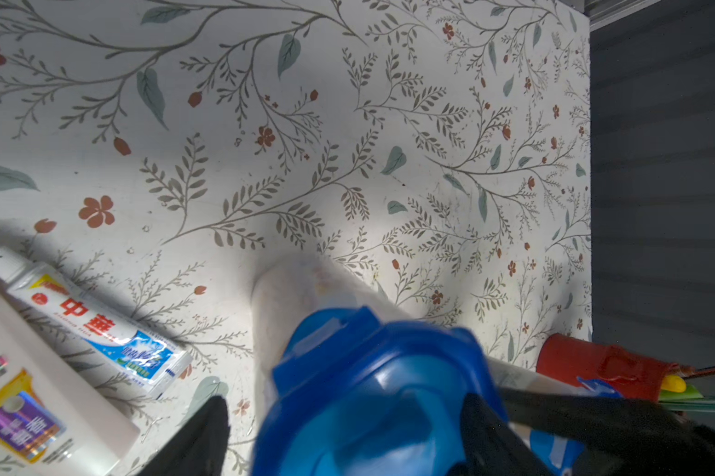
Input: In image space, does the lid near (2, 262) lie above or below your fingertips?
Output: above
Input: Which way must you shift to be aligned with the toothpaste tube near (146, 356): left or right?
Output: left
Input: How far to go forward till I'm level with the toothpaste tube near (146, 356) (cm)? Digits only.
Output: 6.8
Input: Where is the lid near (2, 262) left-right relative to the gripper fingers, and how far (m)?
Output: left: 0.156
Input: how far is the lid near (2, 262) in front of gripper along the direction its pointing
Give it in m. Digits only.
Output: 0.060
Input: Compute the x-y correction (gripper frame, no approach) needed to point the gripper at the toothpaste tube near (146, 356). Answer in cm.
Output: left: 11.2, down: 5.1
